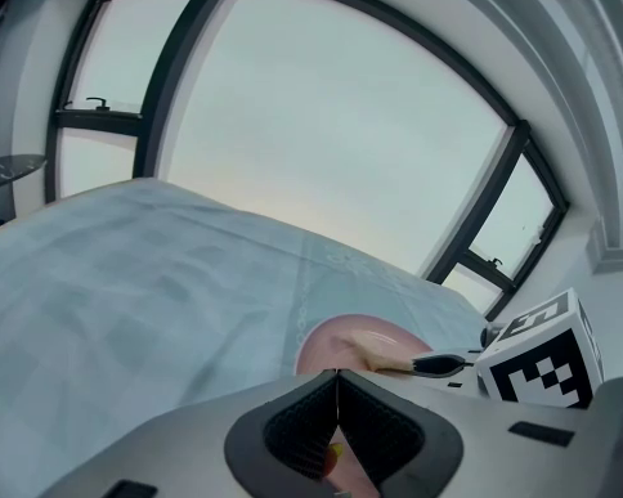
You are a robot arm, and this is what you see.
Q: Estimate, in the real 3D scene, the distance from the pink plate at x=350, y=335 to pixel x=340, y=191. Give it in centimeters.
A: 77.5
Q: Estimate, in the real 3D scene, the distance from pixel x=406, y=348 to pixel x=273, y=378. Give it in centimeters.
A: 21.4
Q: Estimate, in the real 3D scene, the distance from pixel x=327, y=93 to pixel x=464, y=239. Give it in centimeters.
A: 100.9
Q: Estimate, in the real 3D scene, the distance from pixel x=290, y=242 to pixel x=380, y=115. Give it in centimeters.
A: 74.2
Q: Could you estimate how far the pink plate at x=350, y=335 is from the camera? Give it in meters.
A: 0.250
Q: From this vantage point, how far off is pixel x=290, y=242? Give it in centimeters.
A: 50.7
